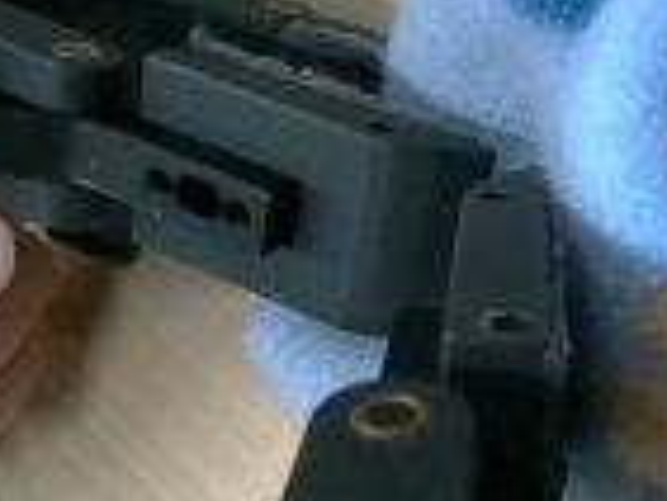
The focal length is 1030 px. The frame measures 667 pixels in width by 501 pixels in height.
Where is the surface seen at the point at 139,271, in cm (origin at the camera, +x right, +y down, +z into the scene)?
(-3.6, 0.4, 20.8)

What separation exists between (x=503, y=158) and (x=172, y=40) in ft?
0.238

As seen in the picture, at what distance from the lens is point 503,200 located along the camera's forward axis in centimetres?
8.9

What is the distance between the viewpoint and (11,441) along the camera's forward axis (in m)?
0.224

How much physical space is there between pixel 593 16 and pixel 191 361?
0.343 ft

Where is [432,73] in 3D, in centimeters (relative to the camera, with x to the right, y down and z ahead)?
(1.1, -1.9, 10.9)

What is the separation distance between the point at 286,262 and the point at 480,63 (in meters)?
0.030

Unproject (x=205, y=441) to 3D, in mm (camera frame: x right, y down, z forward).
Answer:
(-20, 31, 178)

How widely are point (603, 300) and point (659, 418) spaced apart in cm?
1.1

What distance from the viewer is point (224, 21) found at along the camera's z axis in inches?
6.07

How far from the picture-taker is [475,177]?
97 millimetres

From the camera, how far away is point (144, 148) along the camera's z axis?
0.117m

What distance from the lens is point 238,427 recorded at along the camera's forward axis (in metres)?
0.173

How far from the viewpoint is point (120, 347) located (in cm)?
20.5

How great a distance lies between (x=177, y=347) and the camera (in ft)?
0.630

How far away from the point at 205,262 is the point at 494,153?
40 millimetres

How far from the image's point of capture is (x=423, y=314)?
3.61 inches
